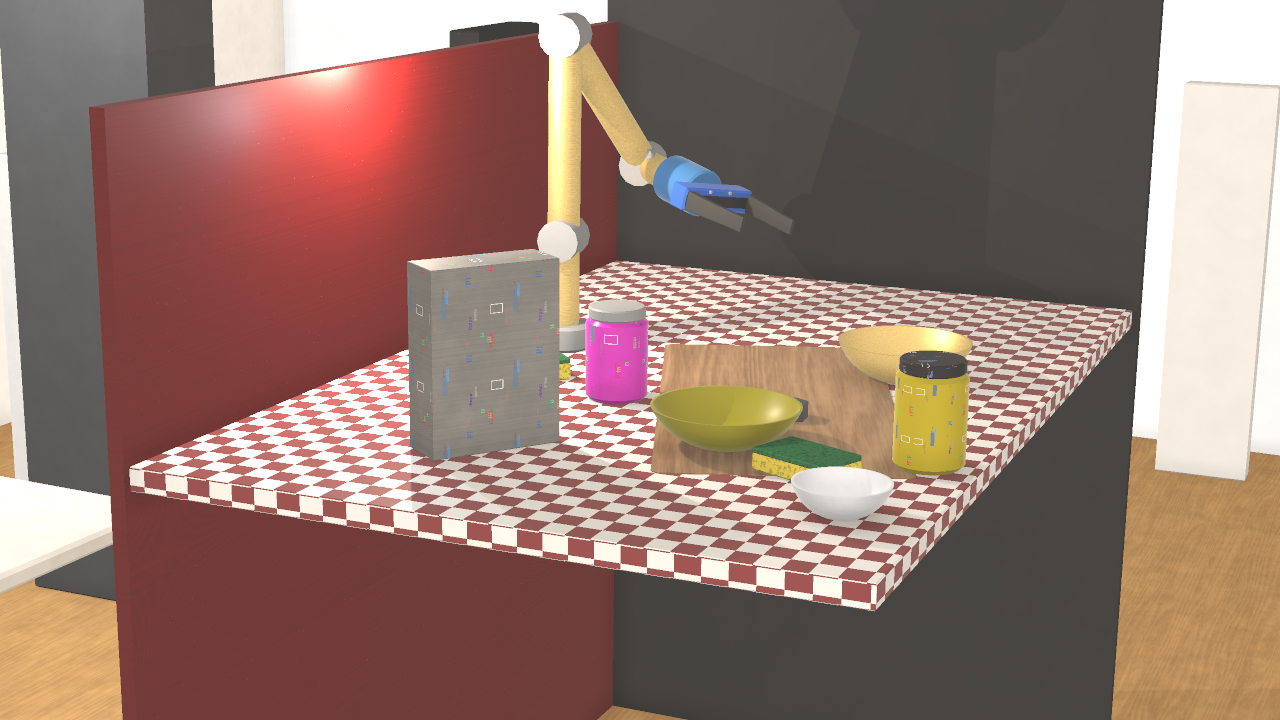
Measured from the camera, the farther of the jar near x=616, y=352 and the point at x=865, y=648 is the point at x=865, y=648.
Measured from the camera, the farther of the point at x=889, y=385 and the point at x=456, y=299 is the point at x=889, y=385.
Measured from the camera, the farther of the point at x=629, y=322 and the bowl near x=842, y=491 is the point at x=629, y=322.
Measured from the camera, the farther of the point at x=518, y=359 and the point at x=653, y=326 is the point at x=653, y=326.
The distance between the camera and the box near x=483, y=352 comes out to seven feet.
